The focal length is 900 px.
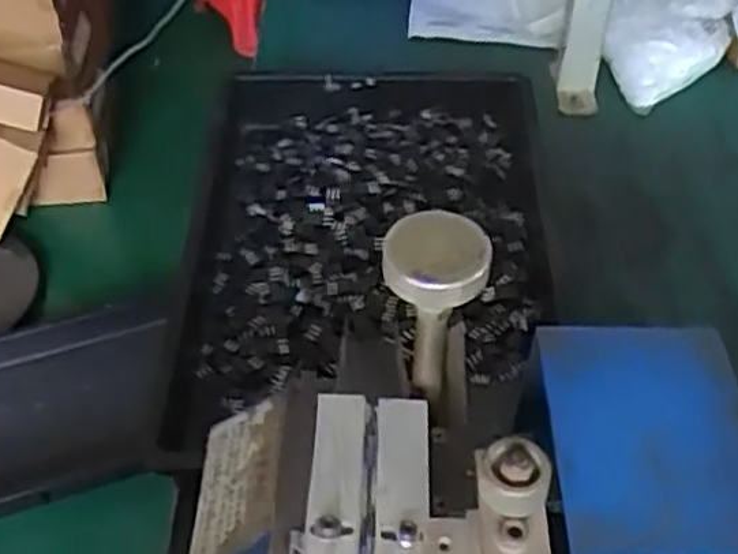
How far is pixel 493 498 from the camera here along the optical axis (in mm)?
308

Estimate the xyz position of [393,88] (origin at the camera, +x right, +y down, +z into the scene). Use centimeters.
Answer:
(3.1, -23.8, 113.7)

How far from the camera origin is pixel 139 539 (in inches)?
53.49

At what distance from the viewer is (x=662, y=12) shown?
4.174 ft

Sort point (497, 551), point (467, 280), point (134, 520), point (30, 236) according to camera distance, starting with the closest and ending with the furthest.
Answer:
point (497, 551), point (467, 280), point (134, 520), point (30, 236)

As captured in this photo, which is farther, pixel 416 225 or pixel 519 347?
pixel 519 347

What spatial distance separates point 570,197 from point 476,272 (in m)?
0.77

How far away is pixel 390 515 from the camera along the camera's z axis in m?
0.41

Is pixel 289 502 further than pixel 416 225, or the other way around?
pixel 289 502

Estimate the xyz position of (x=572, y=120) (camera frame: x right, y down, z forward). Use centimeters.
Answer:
(27.5, -21.2, 123.0)

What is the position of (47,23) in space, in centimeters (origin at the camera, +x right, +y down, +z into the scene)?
(-64.9, -51.1, 180.3)

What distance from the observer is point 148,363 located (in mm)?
1762

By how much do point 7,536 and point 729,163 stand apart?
1.23m

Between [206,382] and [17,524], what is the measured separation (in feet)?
2.72

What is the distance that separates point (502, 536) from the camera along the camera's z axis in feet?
1.05

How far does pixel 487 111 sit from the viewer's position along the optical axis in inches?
44.39

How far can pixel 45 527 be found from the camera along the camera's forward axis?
1462 mm

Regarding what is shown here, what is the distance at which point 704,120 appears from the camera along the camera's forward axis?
1.18 m

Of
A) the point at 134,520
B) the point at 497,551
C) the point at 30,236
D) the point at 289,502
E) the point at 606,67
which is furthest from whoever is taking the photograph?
the point at 30,236

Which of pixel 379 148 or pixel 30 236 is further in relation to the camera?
pixel 30 236

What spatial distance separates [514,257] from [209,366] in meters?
0.33

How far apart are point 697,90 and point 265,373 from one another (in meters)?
0.75

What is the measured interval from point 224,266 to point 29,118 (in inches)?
34.61
